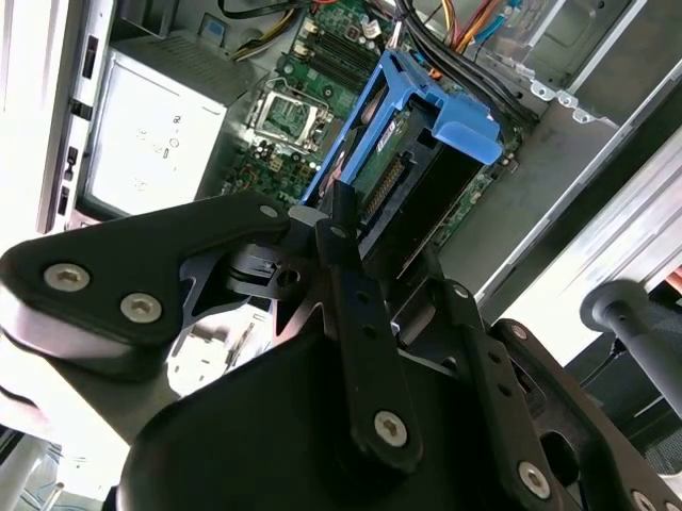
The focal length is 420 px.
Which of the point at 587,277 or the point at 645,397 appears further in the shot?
the point at 645,397

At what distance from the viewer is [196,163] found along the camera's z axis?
30.5cm

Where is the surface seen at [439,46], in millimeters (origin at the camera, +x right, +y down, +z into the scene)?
(78, -162, 328)

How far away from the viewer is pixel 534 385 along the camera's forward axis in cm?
10.5

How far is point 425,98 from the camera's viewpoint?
130mm

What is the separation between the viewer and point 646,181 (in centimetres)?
45.8

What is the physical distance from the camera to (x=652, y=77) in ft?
0.957

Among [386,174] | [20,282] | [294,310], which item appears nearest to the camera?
[20,282]

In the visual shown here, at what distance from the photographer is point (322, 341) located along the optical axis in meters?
0.084

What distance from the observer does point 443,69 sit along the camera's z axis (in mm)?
335

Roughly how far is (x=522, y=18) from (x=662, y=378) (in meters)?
0.419

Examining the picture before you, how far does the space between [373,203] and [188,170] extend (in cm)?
21.7

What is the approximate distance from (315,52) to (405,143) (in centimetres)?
30.1

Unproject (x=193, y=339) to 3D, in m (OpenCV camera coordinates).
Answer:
(-0.203, 0.120, 0.585)

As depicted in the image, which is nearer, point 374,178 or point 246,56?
point 374,178

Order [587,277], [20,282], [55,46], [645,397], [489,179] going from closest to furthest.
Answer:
[20,282] < [55,46] < [489,179] < [587,277] < [645,397]

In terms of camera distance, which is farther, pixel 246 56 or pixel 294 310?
pixel 246 56

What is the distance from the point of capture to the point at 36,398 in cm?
6.9

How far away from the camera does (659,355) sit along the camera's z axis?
0.474m

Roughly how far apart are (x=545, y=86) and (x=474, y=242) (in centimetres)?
18.4

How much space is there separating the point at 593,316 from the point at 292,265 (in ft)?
1.854

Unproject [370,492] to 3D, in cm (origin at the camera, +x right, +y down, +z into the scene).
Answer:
(0.4, 3.5, 6.1)

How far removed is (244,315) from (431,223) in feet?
1.569
